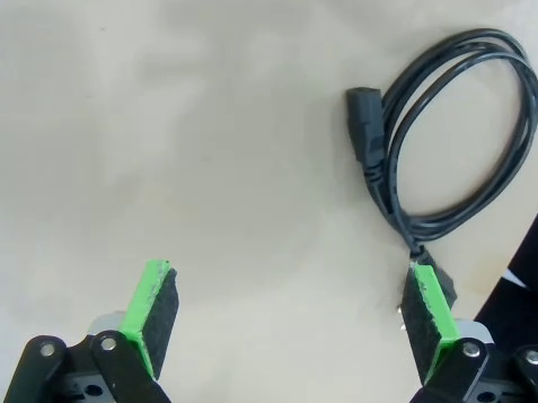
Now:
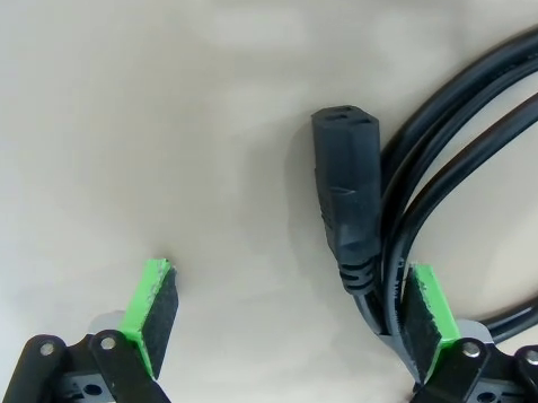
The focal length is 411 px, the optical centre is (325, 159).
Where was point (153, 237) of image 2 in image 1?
[257, 171]
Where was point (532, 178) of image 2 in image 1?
[453, 121]
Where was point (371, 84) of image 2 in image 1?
[368, 75]
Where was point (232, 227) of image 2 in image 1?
[302, 158]
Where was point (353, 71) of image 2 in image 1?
[359, 70]
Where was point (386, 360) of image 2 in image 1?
[388, 247]
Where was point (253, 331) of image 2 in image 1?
[311, 230]
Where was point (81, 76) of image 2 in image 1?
[221, 77]
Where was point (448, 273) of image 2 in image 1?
[415, 180]
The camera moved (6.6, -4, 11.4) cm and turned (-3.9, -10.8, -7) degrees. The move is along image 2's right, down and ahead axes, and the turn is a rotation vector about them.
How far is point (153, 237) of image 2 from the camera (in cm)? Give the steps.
Same point in image 1: (257, 171)
Lens distortion: too large to triangulate
Estimated depth: about 13.4 cm
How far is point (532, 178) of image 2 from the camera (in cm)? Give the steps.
Same point in image 1: (453, 121)
Lens distortion: too large to triangulate
Estimated depth: about 14.7 cm
